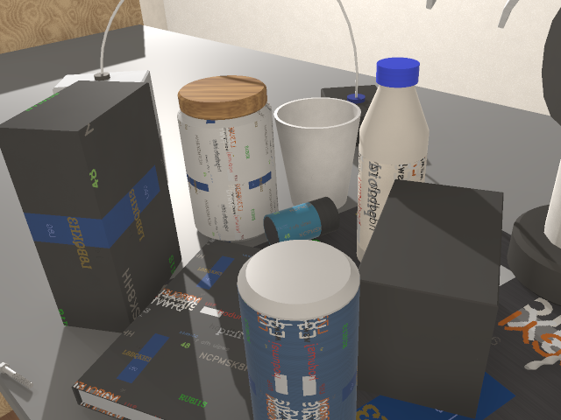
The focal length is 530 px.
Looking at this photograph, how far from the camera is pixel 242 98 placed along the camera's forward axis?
42.5 centimetres

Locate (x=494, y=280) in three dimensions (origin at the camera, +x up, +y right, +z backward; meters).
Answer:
(-0.038, 0.116, -0.282)

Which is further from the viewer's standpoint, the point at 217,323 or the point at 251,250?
the point at 251,250

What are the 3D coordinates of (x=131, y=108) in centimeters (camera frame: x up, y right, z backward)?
(7.0, -10.2, -36.7)

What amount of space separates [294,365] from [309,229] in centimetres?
24.8

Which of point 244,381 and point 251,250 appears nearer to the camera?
point 244,381

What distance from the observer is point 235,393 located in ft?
1.041

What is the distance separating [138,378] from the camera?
1.089ft

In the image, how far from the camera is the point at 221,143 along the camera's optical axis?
432 millimetres

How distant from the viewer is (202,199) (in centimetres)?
46.9

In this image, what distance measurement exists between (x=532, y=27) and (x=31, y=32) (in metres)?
2.227

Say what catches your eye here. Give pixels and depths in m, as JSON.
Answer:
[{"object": "battery", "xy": [301, 221], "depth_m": 0.459}, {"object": "jar", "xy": [229, 155], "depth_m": 0.439}, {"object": "book", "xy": [180, 349], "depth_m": 0.351}, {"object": "cup", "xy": [317, 148], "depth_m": 0.480}]

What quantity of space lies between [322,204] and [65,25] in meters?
1.019

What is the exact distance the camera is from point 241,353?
0.344 m

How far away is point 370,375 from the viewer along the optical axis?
1.062 ft

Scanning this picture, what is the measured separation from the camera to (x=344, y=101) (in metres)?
0.523

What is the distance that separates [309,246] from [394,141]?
0.537ft

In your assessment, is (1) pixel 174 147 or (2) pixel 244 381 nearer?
(2) pixel 244 381
